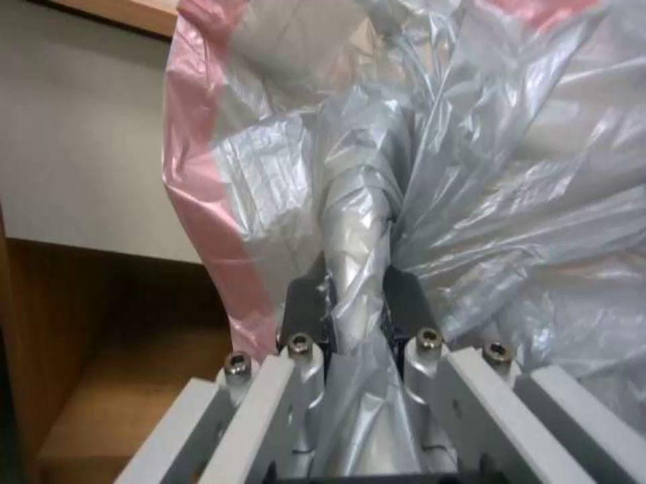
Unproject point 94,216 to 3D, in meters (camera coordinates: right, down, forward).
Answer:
(-0.204, -0.020, 0.289)

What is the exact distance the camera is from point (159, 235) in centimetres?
30.5

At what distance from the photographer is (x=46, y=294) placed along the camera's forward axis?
0.341 metres

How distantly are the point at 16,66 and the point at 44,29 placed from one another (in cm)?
3.1

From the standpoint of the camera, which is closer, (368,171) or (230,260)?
(368,171)

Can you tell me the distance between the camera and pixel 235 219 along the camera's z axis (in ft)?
0.518

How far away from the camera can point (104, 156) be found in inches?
10.77

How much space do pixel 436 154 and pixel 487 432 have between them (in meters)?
0.105

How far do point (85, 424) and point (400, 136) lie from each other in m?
0.474

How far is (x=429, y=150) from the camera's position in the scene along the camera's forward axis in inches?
5.99

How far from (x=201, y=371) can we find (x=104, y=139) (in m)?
0.325

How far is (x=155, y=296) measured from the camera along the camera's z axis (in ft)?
1.969

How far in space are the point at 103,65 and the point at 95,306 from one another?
1.035ft

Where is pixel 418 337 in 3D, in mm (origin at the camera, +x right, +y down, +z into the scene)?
(29, 20, 98)

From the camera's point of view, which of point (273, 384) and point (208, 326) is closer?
point (273, 384)

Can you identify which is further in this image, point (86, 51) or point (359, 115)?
point (86, 51)

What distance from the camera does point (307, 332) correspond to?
106 mm

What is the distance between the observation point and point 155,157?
28.1 cm

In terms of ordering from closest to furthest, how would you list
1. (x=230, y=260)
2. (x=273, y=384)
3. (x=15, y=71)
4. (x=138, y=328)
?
(x=273, y=384)
(x=230, y=260)
(x=15, y=71)
(x=138, y=328)

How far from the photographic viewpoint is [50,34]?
0.239 meters

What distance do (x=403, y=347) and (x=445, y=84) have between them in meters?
0.100

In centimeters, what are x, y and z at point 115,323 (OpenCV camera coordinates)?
(-33.9, 9.4, 53.1)

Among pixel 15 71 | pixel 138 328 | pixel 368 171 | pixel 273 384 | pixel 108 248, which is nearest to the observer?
pixel 273 384
